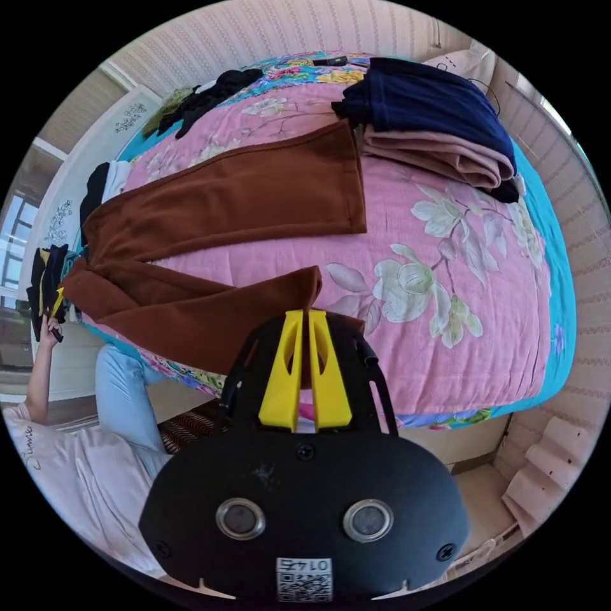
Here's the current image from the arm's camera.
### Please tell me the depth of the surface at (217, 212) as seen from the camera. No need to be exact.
Depth: 228 mm.

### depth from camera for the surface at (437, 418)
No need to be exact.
169 mm, roughly.

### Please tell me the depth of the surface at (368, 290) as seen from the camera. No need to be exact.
It's roughly 187 mm from the lens.

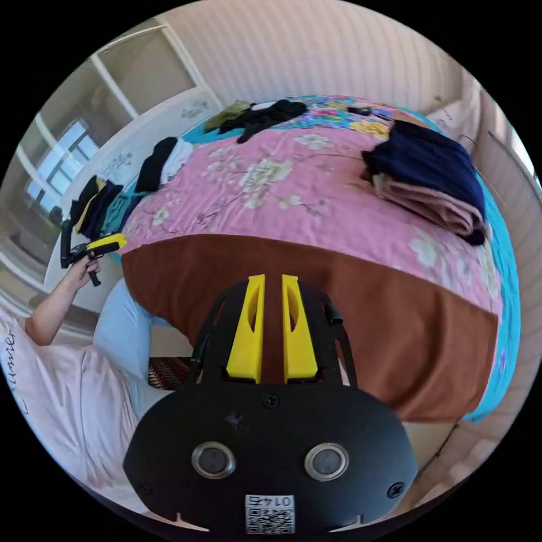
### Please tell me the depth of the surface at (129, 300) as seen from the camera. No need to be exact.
Depth: 384 mm.

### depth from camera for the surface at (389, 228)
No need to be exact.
238 mm, roughly.

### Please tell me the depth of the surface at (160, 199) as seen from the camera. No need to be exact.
It's roughly 507 mm from the lens.

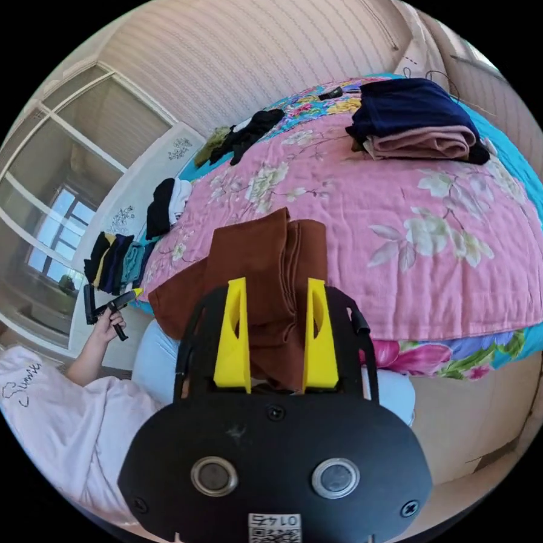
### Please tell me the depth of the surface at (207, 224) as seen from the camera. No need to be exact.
Depth: 542 mm.

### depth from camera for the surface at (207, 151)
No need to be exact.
1063 mm, roughly.

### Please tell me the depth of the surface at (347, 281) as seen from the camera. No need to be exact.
It's roughly 221 mm from the lens.

